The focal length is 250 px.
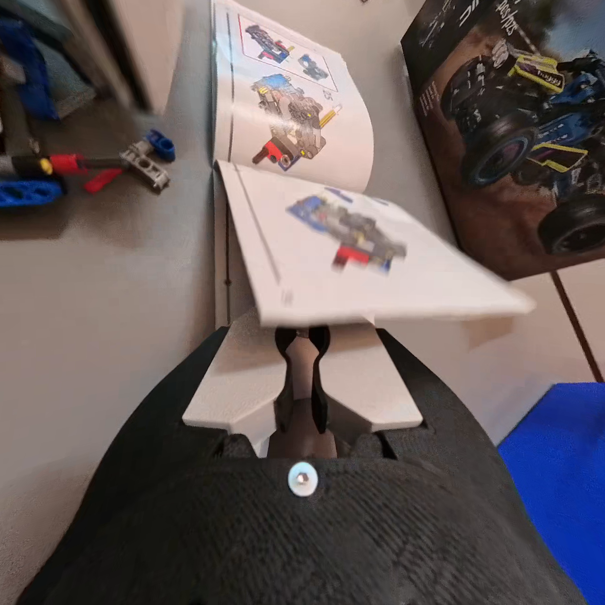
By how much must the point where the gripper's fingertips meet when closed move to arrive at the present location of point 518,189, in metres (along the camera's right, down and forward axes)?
(0.155, -0.067, 0.029)

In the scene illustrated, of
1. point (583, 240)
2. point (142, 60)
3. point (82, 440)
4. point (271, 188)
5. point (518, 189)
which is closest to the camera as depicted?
point (142, 60)

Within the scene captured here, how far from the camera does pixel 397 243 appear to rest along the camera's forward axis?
0.122 metres

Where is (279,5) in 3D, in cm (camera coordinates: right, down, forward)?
(-1.8, -23.0, 19.6)

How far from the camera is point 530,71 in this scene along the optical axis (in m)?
0.166

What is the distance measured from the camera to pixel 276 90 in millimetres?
152

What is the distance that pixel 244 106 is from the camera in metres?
0.142

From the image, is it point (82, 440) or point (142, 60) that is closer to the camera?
point (142, 60)

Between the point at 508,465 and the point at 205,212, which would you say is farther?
the point at 508,465

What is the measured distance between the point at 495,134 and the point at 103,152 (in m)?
0.255

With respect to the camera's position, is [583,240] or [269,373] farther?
[583,240]

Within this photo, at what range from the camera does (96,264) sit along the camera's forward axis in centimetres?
11.5

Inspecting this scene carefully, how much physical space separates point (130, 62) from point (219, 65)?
0.331 feet

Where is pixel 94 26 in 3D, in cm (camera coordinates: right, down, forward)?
(-5.1, -6.7, 6.2)

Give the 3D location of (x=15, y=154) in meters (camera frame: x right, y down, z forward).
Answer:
(-0.111, -0.057, 0.098)

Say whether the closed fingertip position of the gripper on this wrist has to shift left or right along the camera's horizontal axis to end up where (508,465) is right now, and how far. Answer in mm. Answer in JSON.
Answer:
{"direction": "right", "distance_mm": 142}

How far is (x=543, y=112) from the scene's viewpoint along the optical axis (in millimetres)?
164

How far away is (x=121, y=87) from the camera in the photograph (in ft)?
0.232

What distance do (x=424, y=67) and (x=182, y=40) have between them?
8.02 inches

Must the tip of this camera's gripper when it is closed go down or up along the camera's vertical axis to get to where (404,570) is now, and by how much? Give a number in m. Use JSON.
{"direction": "down", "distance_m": 0.056}

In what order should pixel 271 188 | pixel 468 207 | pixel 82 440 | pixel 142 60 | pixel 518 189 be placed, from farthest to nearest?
1. pixel 468 207
2. pixel 518 189
3. pixel 271 188
4. pixel 82 440
5. pixel 142 60

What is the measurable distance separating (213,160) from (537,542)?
0.185 m

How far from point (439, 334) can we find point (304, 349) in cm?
11.6

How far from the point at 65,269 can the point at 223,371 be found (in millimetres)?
93

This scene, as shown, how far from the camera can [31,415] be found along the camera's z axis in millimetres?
97

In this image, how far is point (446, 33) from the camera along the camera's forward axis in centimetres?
20.9

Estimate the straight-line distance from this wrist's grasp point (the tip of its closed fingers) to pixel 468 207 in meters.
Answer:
0.166
